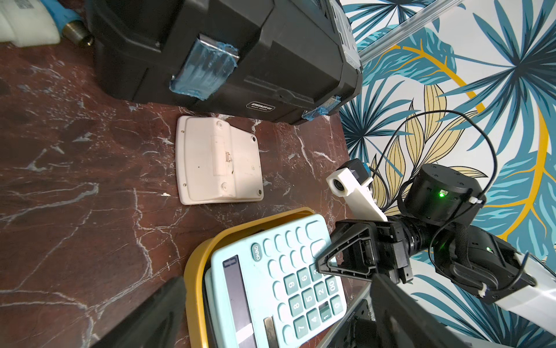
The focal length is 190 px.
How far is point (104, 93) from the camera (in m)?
0.22
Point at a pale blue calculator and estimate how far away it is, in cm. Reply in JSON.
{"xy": [275, 302], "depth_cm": 20.5}
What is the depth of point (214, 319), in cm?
18.3
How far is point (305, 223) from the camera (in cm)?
23.9
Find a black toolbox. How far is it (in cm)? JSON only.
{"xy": [296, 71], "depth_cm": 26.1}
